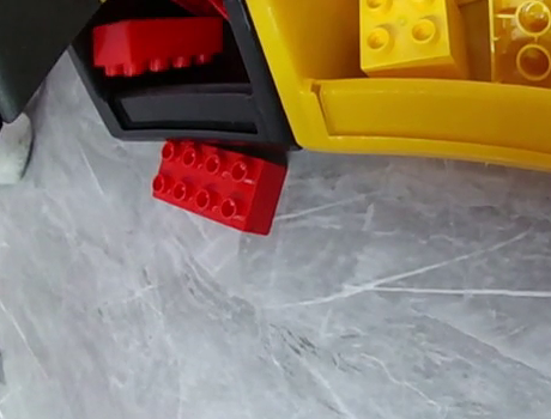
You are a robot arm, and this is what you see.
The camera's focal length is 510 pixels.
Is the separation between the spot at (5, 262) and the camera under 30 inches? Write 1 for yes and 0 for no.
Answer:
1
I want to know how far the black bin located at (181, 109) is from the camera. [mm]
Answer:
217
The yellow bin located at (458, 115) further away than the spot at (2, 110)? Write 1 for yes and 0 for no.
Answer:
1
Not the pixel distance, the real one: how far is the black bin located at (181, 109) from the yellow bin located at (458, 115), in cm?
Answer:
12.1
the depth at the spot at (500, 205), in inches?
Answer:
6.8
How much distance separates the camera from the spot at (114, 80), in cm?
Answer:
24.2
